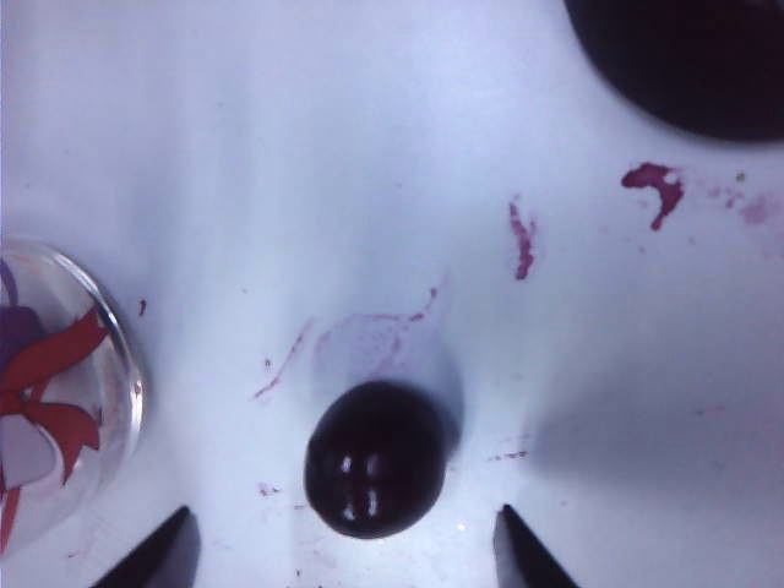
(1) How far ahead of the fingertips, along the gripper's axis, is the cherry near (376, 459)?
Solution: About 1 cm
